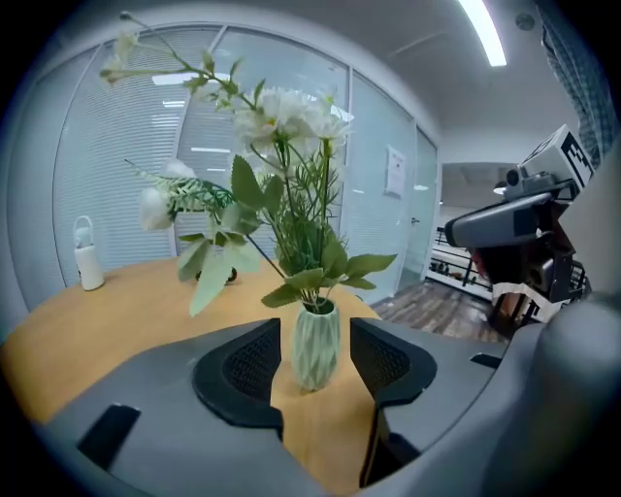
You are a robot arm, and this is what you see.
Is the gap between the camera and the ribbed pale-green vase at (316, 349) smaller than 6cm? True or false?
False
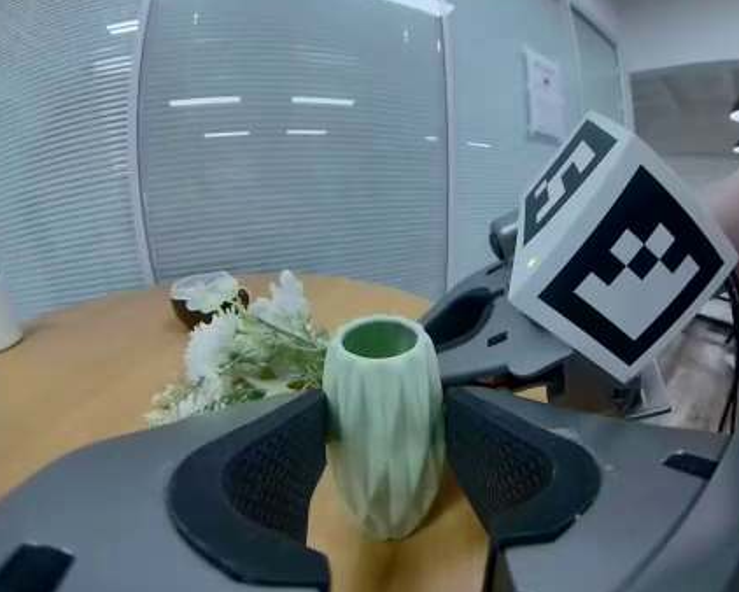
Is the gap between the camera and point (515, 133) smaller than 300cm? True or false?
True
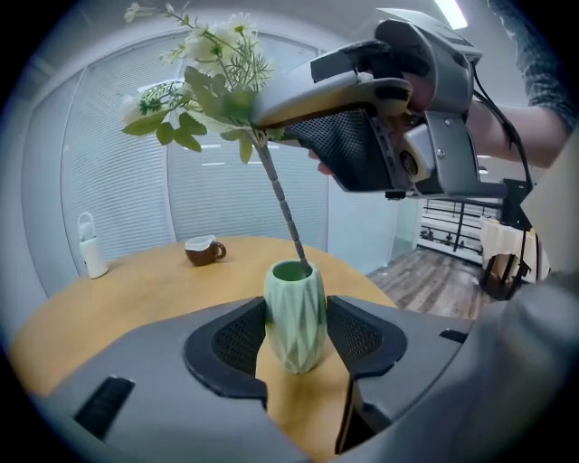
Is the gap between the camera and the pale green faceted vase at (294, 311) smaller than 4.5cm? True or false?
False
